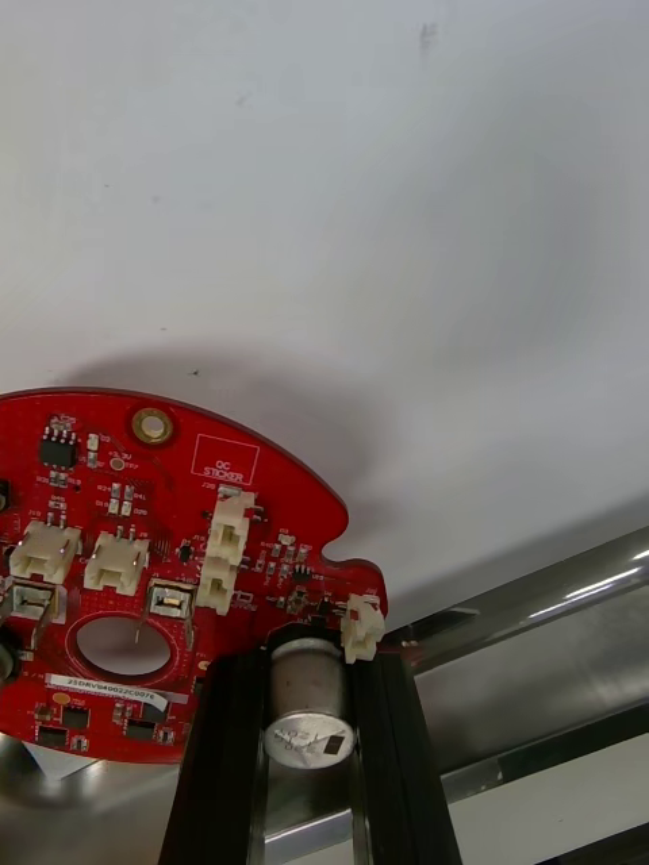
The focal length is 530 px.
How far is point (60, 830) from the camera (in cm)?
13.0
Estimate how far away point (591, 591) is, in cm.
12.5
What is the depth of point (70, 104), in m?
0.084
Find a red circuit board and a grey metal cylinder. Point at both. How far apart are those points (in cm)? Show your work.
Red circuit board: at (175, 493), depth ≈ 9.0 cm
Grey metal cylinder: at (307, 685), depth ≈ 9.0 cm
Gap in the image plane ≈ 4.0 cm
Depth gap = 9.0 - 9.0 = 0.0 cm
Distance = √(gap in the image plane² + depth gap²) = √(4.0² + 0.0²) = 4.0 cm
